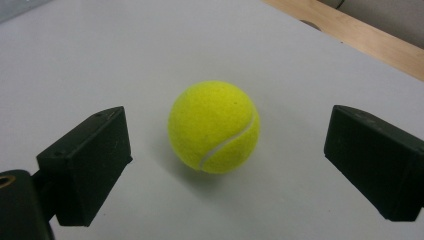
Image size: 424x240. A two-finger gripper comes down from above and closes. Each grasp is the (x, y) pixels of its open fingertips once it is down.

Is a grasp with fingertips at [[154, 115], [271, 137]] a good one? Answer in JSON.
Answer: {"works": true}

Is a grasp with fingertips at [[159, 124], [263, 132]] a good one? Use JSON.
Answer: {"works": true}

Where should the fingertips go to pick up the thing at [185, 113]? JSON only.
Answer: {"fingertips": [[154, 120], [269, 144]]}

